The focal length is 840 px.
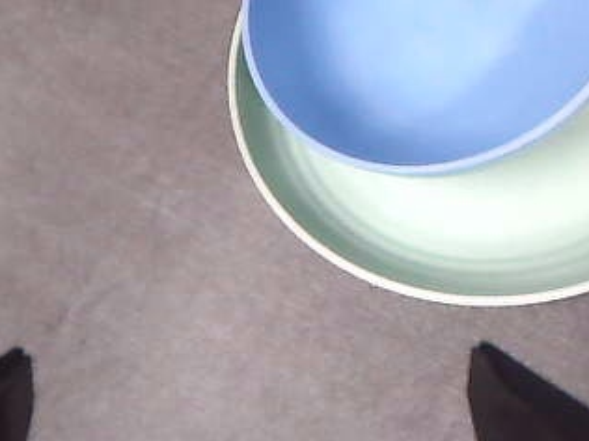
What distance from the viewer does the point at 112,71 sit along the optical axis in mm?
385

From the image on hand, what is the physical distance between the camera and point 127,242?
358 mm

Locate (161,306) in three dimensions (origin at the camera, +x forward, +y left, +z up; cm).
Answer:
(34.5, 5.5, -3.5)

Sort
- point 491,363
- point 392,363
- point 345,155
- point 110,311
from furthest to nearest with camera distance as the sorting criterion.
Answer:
point 110,311
point 392,363
point 345,155
point 491,363

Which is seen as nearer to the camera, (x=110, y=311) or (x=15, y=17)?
(x=110, y=311)

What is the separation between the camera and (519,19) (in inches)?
12.80

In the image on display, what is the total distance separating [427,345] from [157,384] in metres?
0.107

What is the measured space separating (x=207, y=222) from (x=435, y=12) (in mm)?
127

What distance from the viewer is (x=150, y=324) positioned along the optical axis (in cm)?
34.4

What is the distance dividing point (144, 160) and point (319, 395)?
128 millimetres

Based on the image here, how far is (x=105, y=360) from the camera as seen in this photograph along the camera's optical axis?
344 millimetres

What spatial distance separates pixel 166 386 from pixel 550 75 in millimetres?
188

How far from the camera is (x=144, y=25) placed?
15.31 inches

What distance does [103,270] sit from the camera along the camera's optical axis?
1.169ft

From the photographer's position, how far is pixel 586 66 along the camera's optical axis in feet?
0.963

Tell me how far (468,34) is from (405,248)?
3.50 inches

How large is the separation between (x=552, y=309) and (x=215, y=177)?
0.144 meters

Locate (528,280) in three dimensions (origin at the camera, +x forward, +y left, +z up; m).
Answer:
(0.302, -0.082, -0.021)

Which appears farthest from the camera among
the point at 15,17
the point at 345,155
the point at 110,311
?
the point at 15,17

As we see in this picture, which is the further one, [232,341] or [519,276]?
[232,341]

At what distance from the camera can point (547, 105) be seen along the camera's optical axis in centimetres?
30.0

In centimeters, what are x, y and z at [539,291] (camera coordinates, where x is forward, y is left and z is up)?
(29.6, -8.4, -2.4)

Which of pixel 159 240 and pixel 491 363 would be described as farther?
pixel 159 240
